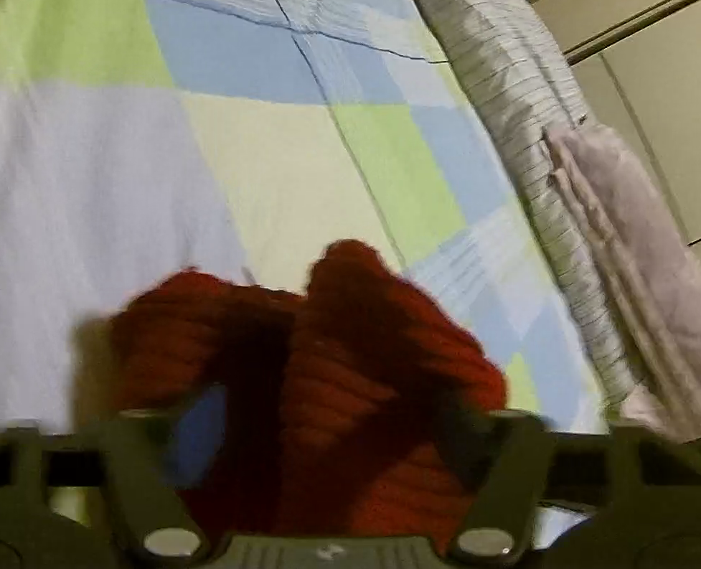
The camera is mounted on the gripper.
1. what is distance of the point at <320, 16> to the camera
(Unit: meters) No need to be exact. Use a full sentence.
The z-distance from the camera to the point at <320, 16> is 0.44 meters.
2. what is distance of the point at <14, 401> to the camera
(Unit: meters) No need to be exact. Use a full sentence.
The z-distance from the camera to the point at <14, 401> is 0.15 meters.
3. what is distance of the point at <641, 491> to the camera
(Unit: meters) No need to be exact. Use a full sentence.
The z-distance from the camera to the point at <641, 491> is 0.07 meters.
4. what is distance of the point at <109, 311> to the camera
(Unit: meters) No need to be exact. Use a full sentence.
The z-distance from the camera to the point at <109, 311> is 0.19 meters.
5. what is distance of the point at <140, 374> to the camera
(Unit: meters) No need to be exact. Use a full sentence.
The z-distance from the camera to the point at <140, 374> is 0.16 meters.
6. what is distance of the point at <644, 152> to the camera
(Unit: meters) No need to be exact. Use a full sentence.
The z-distance from the camera to the point at <644, 152> is 1.95 meters.
